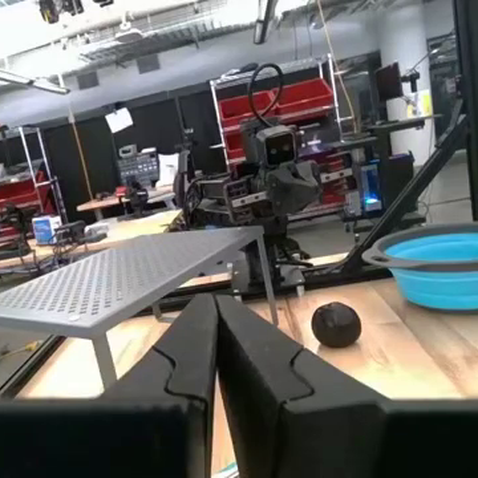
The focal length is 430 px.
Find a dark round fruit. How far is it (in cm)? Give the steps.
Location: (337, 327)
Opposite edges: (312, 325), (360, 325)
Size in the image = 360 - 312 = 48 px
True size ≈ 5.6 cm
Distance from the camera = focal length × true size / size in the image = 430 × 5.6 / 48 = 50.2 cm
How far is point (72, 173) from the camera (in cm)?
489.5
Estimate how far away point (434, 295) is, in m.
0.56
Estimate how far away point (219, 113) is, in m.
4.37
